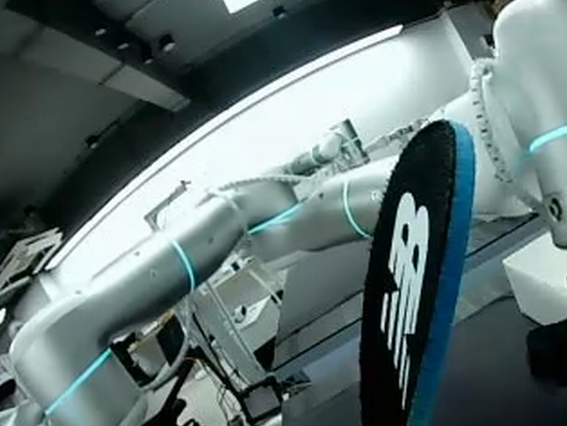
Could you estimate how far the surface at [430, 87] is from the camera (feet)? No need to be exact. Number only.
15
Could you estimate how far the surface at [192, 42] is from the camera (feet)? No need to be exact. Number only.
13
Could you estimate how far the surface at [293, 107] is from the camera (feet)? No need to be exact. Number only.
16
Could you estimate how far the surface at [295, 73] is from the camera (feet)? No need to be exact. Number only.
15
